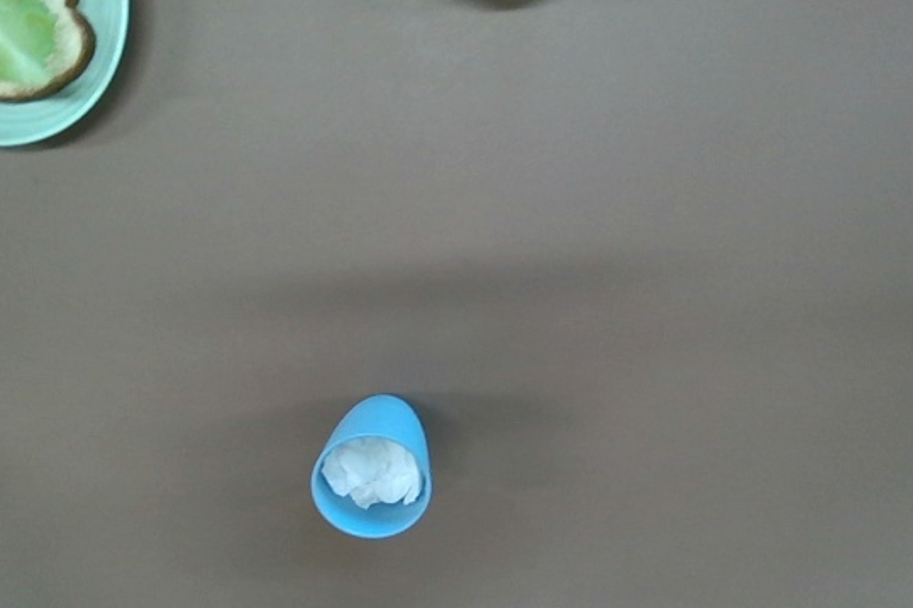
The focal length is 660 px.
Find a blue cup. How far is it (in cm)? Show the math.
Position in the image: (381, 415)
Edge pixels: (371, 397), (371, 537)
Size in the image = 537 − 397 = 140 px
True size ≈ 10.4 cm
Distance from the camera = focal length × true size ÷ size in the image = 660 × 10.4 ÷ 140 = 49.0 cm
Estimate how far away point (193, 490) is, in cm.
55.1
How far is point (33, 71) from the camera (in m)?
0.41
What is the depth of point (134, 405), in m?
0.52
